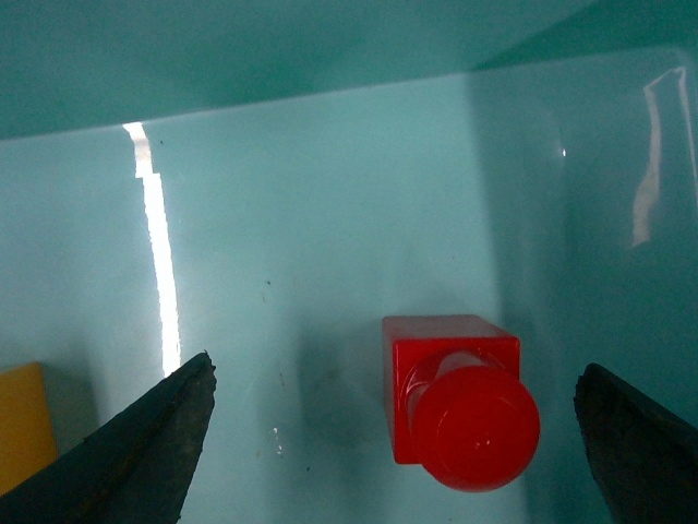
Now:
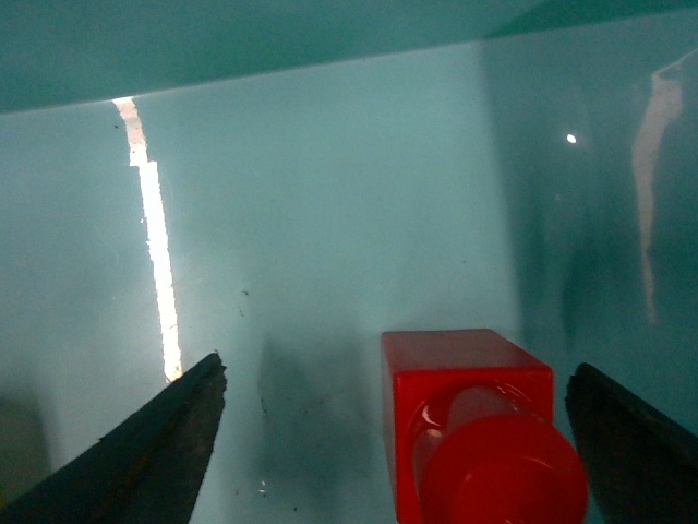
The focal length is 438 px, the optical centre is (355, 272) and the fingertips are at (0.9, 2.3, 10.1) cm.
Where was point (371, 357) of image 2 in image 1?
[374, 339]
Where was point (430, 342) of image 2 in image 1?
[422, 321]
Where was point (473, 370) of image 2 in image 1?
[456, 339]
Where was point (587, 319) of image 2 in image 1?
[558, 308]
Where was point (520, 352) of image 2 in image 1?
[495, 329]
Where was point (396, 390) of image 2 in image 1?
[394, 355]
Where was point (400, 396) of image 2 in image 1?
[397, 360]
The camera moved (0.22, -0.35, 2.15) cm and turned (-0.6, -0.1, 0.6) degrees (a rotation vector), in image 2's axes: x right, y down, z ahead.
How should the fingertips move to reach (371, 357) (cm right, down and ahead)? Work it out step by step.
Match in image 1: (374, 339)
Lens distortion: small
Corrected for the turn = (374, 339) rotated by (0.6, 0.1, -0.6) degrees = (375, 334)
Shift in y = 334 - 357 = -23 px
Pixels from centre = 334 - 272 = 62 px
Depth = (focal length × move down - pixels from centre × move ahead) / shift = (438 × (-0.35) - 62 × 2.15) / (-23) = (-153.3 - 133.3) / (-23) = -286.6 / (-23) = 12.5 cm
Right of the camera = (x - centre x) × depth / focal length = (371 - 355) × 12.5 / 438 = 0.5 cm
Down from the camera = (y - centre y) × depth / focal length = (357 - 272) × 12.5 / 438 = 2.4 cm
From the fingertips = (right, down, depth) - fingertips = (0.5, 2.4, 12.5) - (0.9, 2.3, 10.1) = (-0.4, 0.1, 2.4) cm
Would closing now pinch that exact spot? no
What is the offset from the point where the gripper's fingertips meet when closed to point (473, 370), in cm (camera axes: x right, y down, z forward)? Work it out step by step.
Match in image 1: (456, 339)
Lens distortion: small
Corrected for the turn = (456, 339) rotated by (0.6, 0.1, -0.6) degrees = (457, 333)
Shift in y = 333 - 370 = -37 px
Pixels from centre = 333 - 272 = 61 px
Depth = (focal length × move down - pixels from centre × move ahead) / shift = (438 × (-0.35) - 61 × 2.15) / (-37) = (-153.3 - 131.15) / (-37) = -284.45 / (-37) = 7.7 cm
Right of the camera = (x - centre x) × depth / focal length = (473 - 355) × 7.7 / 438 = 2.1 cm
Down from the camera = (y - centre y) × depth / focal length = (370 - 272) × 7.7 / 438 = 1.7 cm
From the fingertips = (right, down, depth) - fingertips = (2.1, 1.7, 7.7) - (0.9, 2.3, 10.1) = (1.2, -0.6, -2.4) cm
Would closing now pinch that exact spot? maybe
